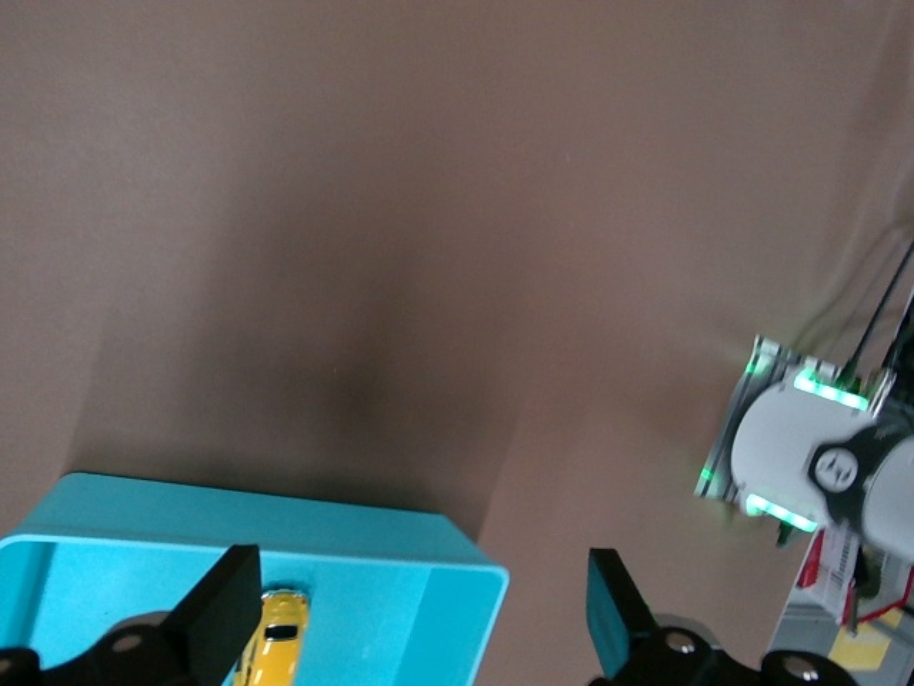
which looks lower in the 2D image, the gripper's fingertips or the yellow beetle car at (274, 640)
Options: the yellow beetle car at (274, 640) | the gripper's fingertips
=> the yellow beetle car at (274, 640)
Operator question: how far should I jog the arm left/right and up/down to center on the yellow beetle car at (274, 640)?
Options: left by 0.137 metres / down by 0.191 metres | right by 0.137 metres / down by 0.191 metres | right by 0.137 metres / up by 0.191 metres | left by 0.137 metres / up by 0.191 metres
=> left by 0.137 metres / down by 0.191 metres
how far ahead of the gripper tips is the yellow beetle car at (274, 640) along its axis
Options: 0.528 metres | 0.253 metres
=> 0.253 metres
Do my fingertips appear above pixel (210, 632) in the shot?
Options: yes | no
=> yes
